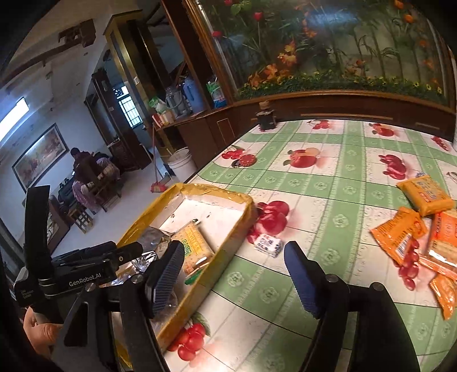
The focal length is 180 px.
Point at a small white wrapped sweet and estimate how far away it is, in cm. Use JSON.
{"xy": [268, 245], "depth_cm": 20.5}
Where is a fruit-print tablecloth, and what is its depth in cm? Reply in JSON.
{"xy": [328, 177], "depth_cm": 27.4}
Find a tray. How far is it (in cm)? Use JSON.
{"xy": [211, 187], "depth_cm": 30.3}
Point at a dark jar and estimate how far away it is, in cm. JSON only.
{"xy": [265, 119], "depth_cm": 51.5}
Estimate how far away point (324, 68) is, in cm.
79.6
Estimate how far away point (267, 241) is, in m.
0.211
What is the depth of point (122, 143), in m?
3.097
